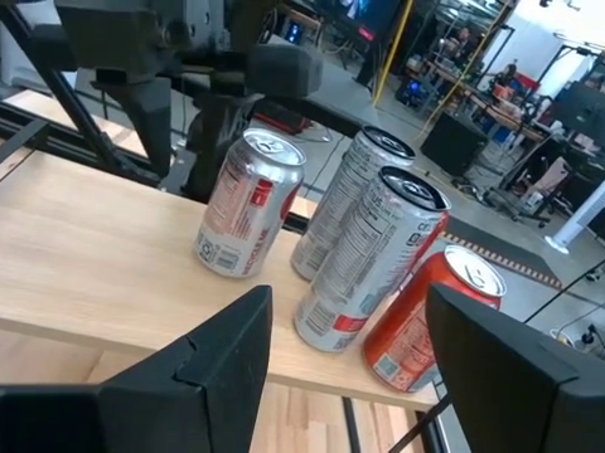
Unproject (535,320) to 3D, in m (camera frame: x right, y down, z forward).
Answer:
(1.496, 0.604, 2.557)

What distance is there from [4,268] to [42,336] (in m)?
0.056

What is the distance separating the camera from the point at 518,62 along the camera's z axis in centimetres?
425.1

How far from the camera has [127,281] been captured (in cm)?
32.1

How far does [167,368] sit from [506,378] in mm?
56

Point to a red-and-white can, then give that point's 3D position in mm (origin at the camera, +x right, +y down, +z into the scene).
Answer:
[246, 205], at (-45, -17, 332)

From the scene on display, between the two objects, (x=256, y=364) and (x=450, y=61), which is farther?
(x=450, y=61)

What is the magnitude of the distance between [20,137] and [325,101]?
30.34 inches

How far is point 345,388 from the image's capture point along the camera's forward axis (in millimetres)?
323

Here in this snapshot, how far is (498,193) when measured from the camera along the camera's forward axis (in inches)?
159.02

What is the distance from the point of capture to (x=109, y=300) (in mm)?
299

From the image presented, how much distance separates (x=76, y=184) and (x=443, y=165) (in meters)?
4.272

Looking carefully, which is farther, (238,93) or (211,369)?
(238,93)

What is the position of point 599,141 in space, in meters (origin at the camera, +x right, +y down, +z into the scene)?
(2.678, -0.767, 3.559)

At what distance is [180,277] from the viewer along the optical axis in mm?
348

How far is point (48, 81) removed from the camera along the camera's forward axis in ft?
1.855

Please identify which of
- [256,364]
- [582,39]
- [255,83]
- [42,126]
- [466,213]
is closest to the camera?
[256,364]

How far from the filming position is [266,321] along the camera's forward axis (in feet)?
0.309
